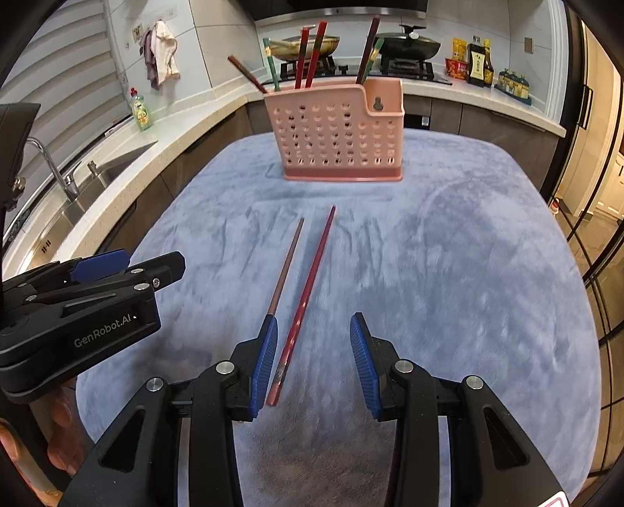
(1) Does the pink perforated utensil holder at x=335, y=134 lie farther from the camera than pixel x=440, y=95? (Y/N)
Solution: N
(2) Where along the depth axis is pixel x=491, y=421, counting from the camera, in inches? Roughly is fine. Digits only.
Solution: 2
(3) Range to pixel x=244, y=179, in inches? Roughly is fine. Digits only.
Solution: 16
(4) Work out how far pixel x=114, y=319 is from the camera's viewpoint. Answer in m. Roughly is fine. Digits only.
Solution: 0.07
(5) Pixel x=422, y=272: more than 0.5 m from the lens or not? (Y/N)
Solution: N
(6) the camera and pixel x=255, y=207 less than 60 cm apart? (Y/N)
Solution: Y
